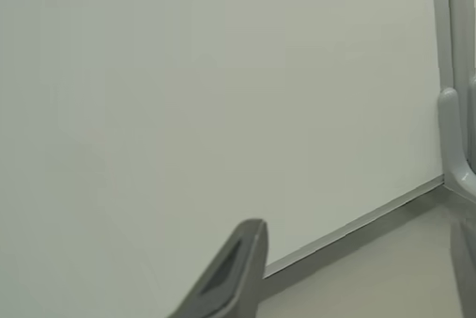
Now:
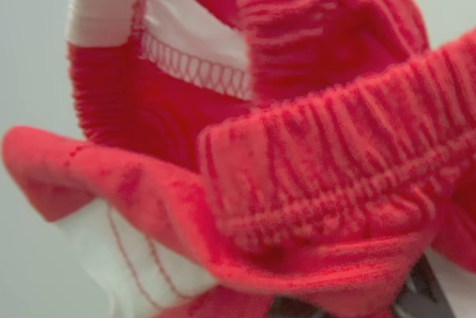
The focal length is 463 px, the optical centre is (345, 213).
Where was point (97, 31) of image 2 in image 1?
out of view
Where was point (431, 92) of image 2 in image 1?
out of view
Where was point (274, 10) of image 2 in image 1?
out of view
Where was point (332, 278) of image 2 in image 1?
out of view
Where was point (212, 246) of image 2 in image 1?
out of view
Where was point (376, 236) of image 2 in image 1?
out of view
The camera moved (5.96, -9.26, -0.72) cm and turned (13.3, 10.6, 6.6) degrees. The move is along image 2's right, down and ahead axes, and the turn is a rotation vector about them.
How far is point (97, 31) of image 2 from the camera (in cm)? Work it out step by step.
Same point in image 1: out of view, so can't triangulate
Estimated depth ≈ 9.5 cm
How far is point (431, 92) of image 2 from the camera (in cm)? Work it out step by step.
Same point in image 1: out of view, so can't triangulate
Estimated depth ≈ 6.6 cm
